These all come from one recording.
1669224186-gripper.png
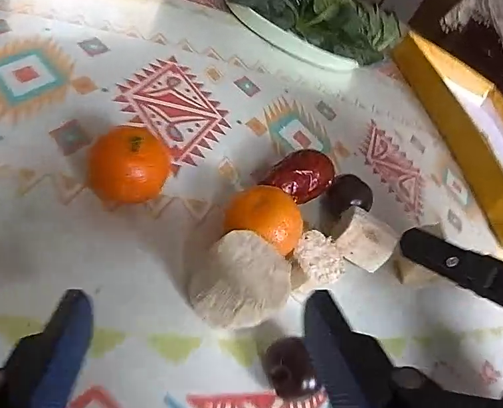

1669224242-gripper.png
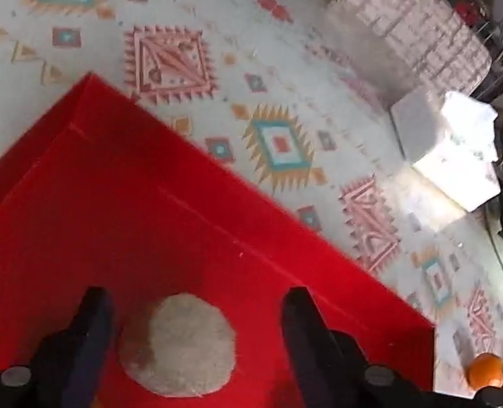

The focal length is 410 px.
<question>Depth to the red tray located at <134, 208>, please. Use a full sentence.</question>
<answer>Along the camera's viewing axis, the red tray located at <134, 208> is 177 millimetres out.</answer>
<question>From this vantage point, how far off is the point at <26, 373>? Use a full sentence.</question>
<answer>The z-distance from the camera to the point at <26, 373> is 76 millimetres.</answer>
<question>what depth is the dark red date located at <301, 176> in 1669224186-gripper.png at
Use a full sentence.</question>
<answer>The distance between the lens and the dark red date located at <301, 176> in 1669224186-gripper.png is 216 millimetres.</answer>
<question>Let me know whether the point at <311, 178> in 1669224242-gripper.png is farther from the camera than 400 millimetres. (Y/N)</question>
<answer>N</answer>
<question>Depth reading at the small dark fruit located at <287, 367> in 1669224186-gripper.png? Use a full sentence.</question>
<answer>The camera depth at the small dark fruit located at <287, 367> in 1669224186-gripper.png is 151 millimetres.</answer>
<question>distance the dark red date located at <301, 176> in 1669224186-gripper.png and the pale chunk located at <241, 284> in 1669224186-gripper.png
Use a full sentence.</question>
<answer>The actual distance between the dark red date located at <301, 176> in 1669224186-gripper.png and the pale chunk located at <241, 284> in 1669224186-gripper.png is close to 85 millimetres.</answer>
